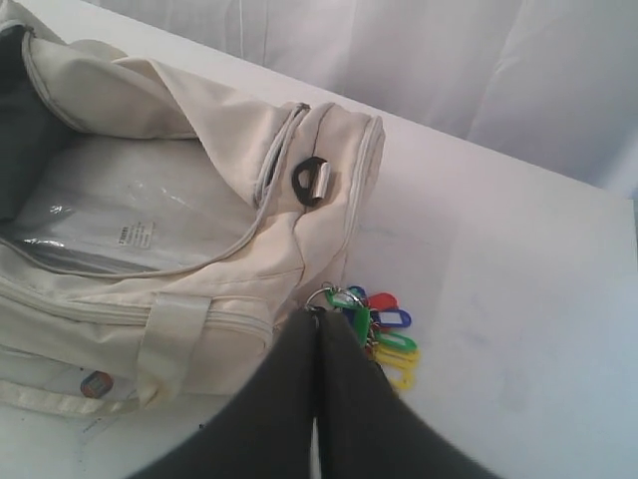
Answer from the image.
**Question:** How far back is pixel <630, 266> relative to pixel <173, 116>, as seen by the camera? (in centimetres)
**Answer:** 10.1 centimetres.

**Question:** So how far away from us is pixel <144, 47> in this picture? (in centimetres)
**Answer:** 83.8 centimetres.

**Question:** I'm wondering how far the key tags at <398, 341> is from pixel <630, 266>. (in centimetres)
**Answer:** 35.3 centimetres.

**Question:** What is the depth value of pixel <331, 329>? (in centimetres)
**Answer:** 10.5 centimetres.

